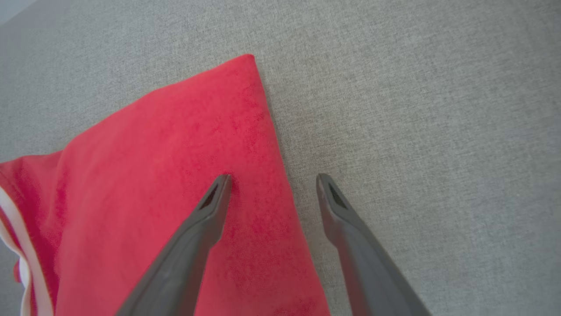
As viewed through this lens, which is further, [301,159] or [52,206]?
[52,206]

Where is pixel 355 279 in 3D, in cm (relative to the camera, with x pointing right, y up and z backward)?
(2.3, -3.7, -6.5)

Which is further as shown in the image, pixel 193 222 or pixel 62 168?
pixel 62 168

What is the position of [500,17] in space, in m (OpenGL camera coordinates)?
(0.127, 0.080, -0.113)

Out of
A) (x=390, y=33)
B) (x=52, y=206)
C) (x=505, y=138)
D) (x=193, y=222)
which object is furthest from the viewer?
(x=52, y=206)

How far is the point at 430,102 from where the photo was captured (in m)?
0.11

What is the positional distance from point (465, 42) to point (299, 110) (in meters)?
0.10

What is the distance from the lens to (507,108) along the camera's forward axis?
0.10 meters

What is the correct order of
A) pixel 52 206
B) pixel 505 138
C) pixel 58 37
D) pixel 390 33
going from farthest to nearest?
pixel 58 37, pixel 52 206, pixel 390 33, pixel 505 138

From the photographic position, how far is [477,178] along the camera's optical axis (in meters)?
0.10

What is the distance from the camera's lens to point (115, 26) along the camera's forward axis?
184 millimetres

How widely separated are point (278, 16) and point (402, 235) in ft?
0.51

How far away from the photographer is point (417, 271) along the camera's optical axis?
0.351 feet

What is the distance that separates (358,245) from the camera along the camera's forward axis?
0.226 feet

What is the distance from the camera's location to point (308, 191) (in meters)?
0.12

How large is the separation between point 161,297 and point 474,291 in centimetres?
13.8

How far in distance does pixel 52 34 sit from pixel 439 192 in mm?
378

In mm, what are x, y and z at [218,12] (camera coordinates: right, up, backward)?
(-45, 108, -157)

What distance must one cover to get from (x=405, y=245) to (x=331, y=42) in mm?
124

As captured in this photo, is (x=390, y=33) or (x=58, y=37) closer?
(x=390, y=33)

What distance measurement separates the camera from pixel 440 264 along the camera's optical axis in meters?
0.10

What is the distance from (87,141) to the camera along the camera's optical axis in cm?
14.9
